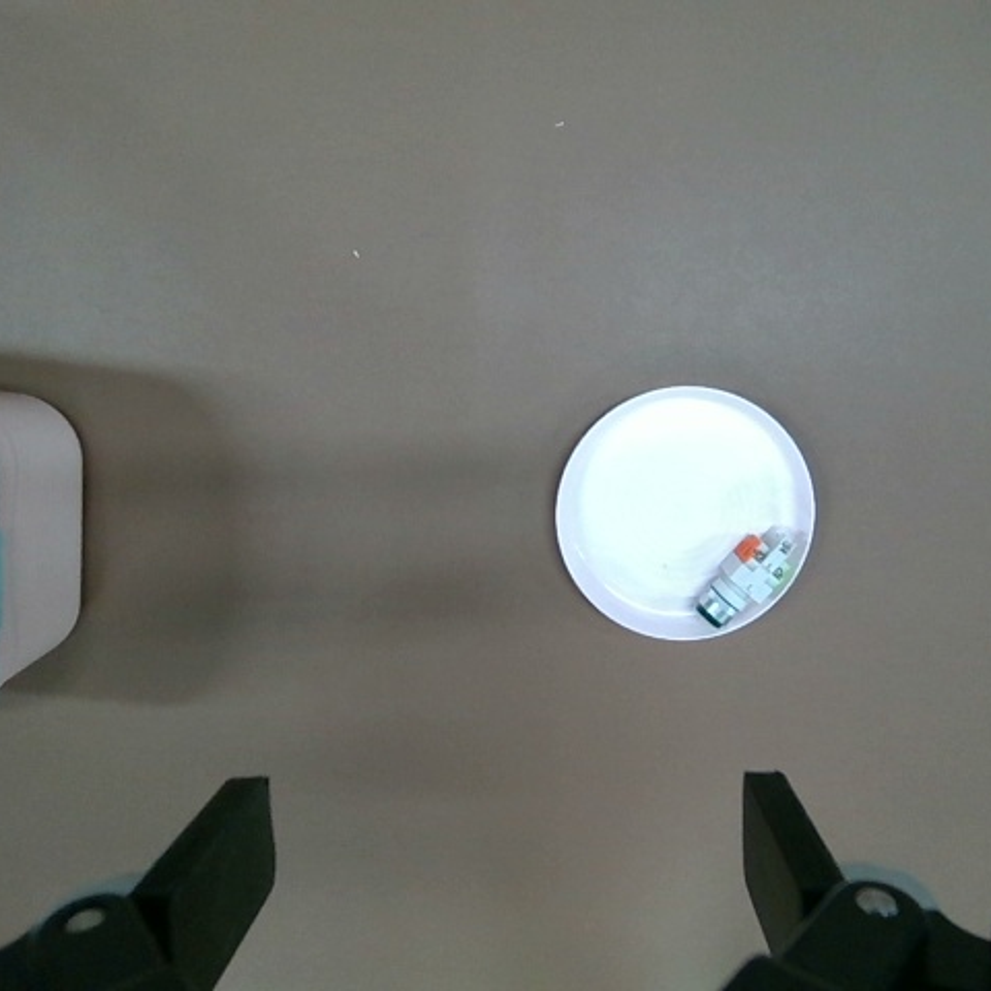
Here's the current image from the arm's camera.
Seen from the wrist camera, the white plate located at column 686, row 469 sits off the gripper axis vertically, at 3.2 cm up.
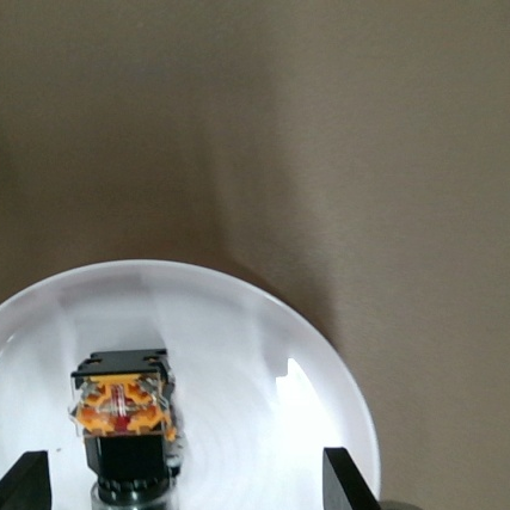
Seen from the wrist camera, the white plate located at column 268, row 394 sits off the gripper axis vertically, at 1.2 cm up.
